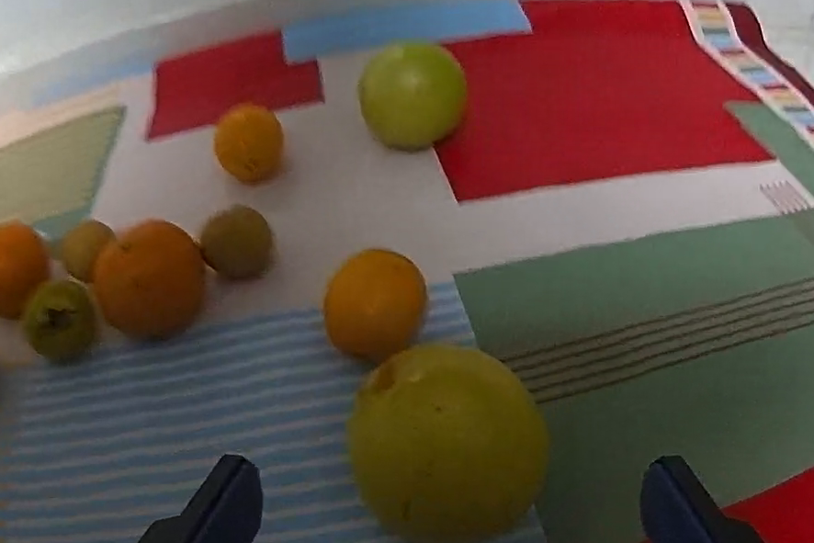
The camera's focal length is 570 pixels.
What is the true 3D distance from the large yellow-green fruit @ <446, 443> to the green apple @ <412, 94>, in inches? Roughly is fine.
6
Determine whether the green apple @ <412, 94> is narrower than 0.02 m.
no
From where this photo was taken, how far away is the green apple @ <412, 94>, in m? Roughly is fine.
0.23
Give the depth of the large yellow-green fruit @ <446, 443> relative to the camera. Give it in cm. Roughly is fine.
11
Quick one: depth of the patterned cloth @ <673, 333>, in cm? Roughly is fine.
19
